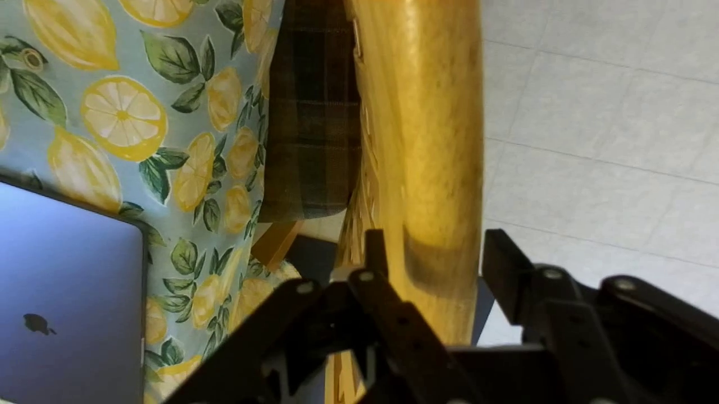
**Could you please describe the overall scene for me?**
The view looks down past a black gripper at a yellowish wooden chair with a dark plaid cushion on its seat. To the left, a closed laptop rests on a lemon-patterned tablecloth. Pale floor tiles fill the right side.

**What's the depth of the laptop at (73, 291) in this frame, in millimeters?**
454

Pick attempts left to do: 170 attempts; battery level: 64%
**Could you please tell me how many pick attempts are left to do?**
There are 170 pick attempts left to do.

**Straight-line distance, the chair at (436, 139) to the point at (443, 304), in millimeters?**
70

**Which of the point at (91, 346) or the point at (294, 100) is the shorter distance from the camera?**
point at (91, 346)

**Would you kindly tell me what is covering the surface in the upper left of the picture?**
It is a light blue cloth printed with yellow lemons and green leaves.

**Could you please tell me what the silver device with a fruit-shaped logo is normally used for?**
Computing, such as working or browsing

